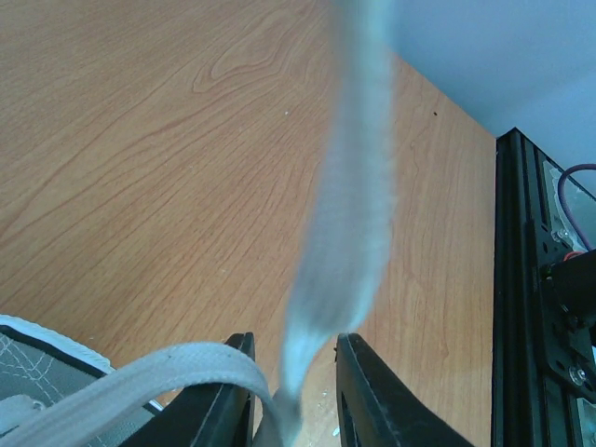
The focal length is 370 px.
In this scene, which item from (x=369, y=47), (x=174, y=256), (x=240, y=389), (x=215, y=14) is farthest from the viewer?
(x=369, y=47)

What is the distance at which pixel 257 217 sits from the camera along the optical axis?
0.818 ft

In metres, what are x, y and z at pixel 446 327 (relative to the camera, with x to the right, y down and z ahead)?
(0.120, 0.080, 0.286)

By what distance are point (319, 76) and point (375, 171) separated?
0.12 m

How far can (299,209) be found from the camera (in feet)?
0.89

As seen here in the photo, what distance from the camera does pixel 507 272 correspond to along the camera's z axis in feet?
1.22

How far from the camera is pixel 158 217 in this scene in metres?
0.21

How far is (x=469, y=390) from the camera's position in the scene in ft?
0.87

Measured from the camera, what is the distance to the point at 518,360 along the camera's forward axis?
0.31m

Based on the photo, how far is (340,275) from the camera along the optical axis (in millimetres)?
259

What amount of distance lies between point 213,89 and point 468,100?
454mm

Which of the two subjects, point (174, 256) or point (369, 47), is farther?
point (369, 47)

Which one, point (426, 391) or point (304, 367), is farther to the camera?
point (426, 391)

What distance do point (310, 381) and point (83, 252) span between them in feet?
0.47

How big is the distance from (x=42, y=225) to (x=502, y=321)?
0.36m

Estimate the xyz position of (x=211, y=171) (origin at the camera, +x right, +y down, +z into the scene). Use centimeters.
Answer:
(-5.7, -3.7, 25.0)

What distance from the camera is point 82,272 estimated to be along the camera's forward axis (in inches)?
7.07
